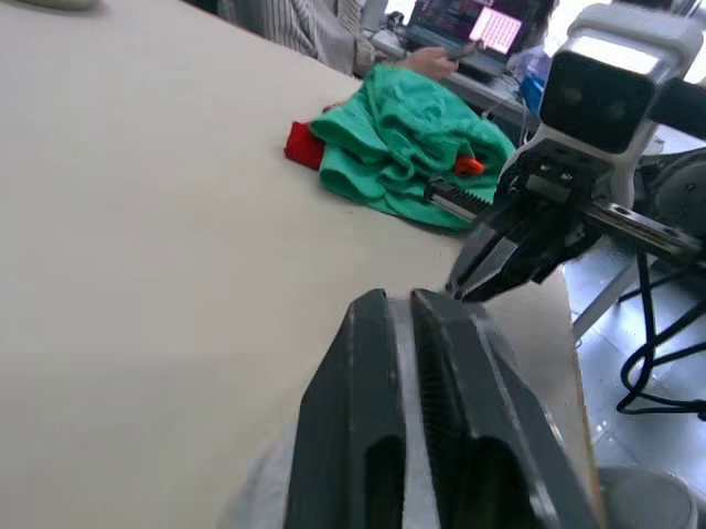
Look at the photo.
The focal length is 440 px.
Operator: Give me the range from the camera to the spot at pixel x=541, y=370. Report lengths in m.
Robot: 0.257 m
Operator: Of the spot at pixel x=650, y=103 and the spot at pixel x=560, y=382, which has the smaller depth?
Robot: the spot at pixel x=650, y=103
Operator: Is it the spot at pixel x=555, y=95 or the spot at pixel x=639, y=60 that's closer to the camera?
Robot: the spot at pixel x=639, y=60
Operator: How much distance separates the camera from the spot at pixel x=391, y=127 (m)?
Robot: 0.403 m
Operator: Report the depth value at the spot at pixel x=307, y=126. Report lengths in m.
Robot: 0.377 m
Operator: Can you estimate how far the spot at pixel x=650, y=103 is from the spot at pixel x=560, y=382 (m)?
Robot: 0.161 m
